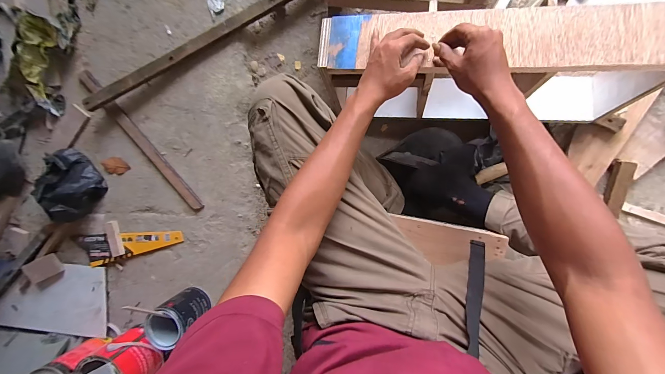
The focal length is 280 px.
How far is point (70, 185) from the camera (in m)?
0.748
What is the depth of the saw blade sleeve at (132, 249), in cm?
82.9
